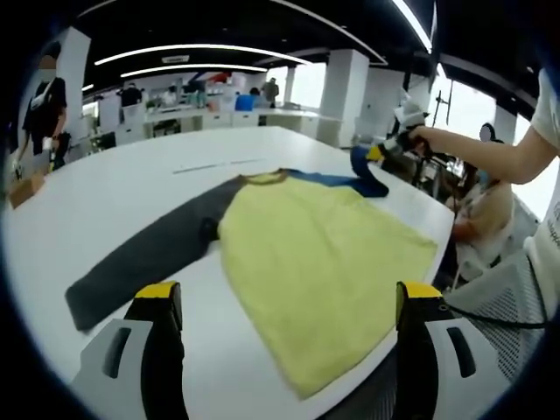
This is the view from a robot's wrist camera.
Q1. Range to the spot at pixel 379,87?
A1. 372.7 centimetres

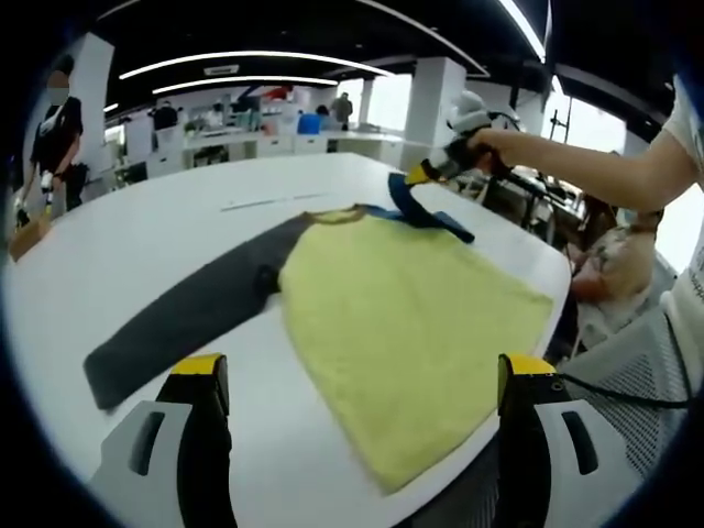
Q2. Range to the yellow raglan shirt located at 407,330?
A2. 24.1 centimetres

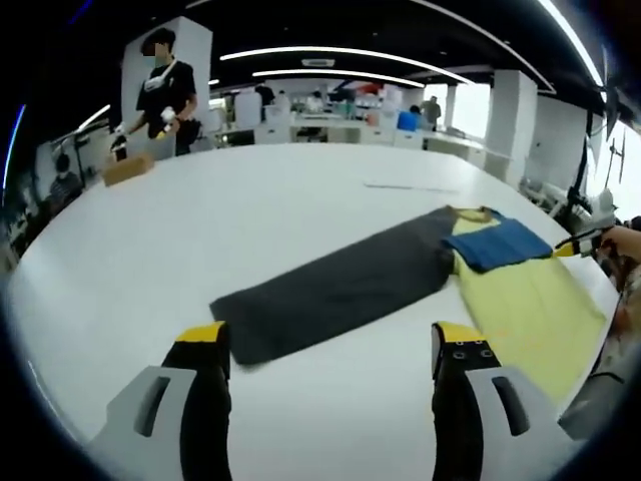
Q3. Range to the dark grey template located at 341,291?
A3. 22.5 centimetres

